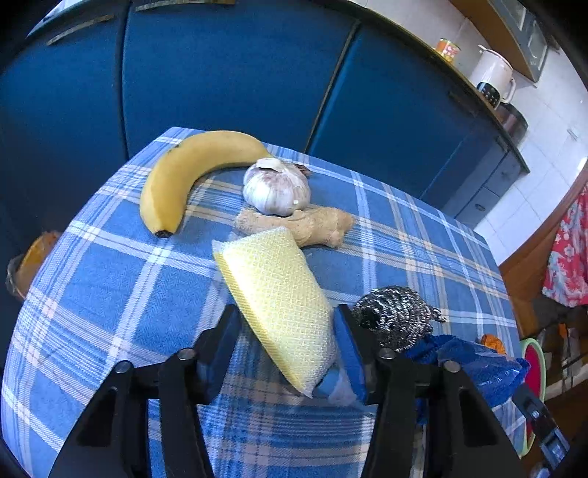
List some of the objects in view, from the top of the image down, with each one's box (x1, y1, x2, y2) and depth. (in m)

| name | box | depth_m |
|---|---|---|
| blue cabinet | [309, 27, 478, 197] | 0.402 |
| yellow banana | [140, 131, 272, 238] | 0.136 |
| garlic bulb | [243, 158, 310, 217] | 0.162 |
| ginger root | [235, 207, 355, 248] | 0.164 |
| steel wool scrubber | [352, 286, 446, 352] | 0.110 |

